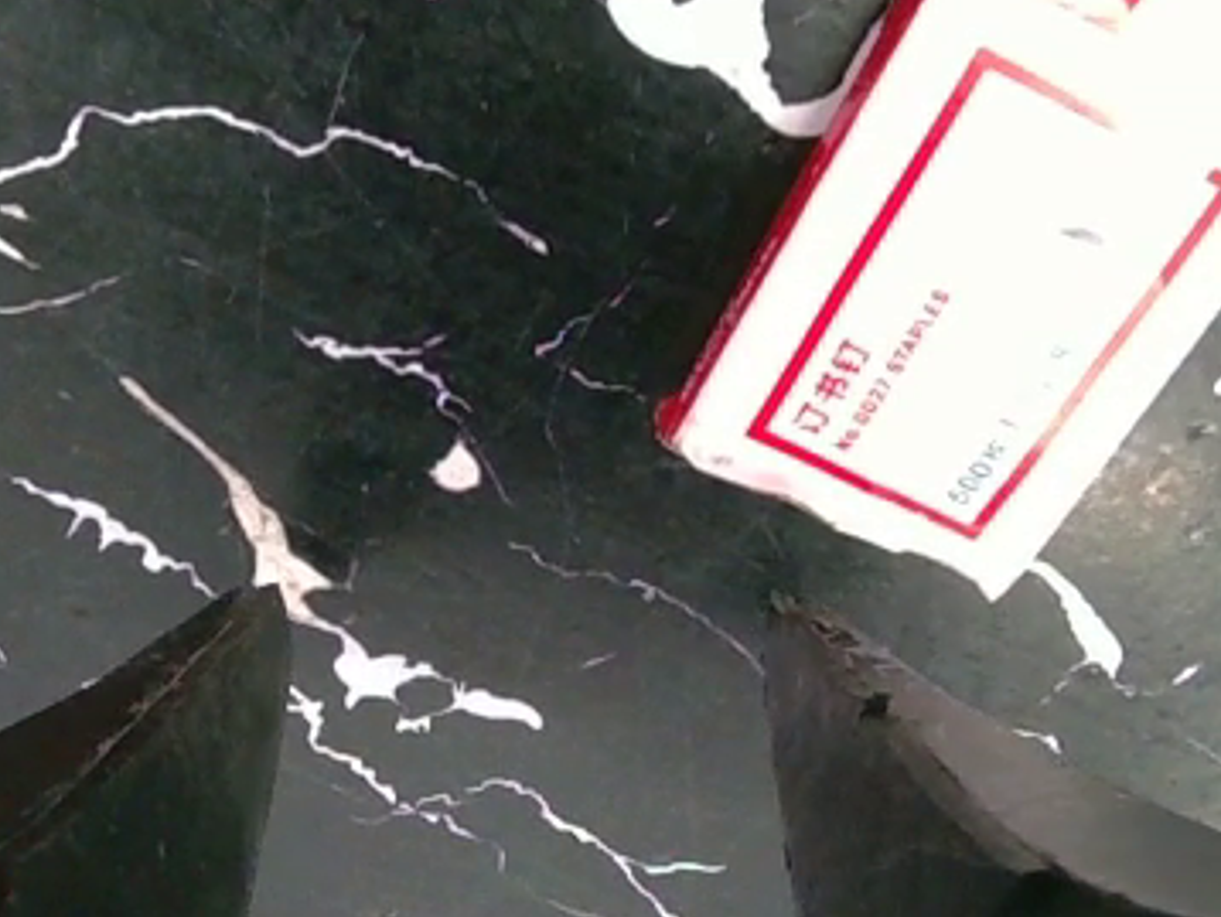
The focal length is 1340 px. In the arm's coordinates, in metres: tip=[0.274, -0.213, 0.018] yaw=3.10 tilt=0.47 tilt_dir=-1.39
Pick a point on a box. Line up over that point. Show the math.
Box: at (1048, 202)
Going straight down, the gripper lands at: (528, 587)
Offset right in the picture: about 0.049 m
Offset up in the picture: about 0.051 m
Picture right, in the arm's axes = (cos(yaw), sin(yaw)) = (cos(3.10), sin(3.10)) = (-0.999, 0.042)
Picture up, in the arm's axes = (-sin(yaw), cos(yaw)) = (-0.042, -0.999)
Move = offset right * picture right + offset up * picture up = 0.049 * (-0.999, 0.042) + 0.051 * (-0.042, -0.999) = (-0.051, -0.049) m
Target = tip + move = (0.274, -0.213) + (-0.051, -0.049) = (0.223, -0.262) m
Distance to move = sqrt((-0.051)^2 + (-0.049)^2) = 0.071 m
Lined up to begin with (within 0.02 m)? 0.071 >= 0.02, so no
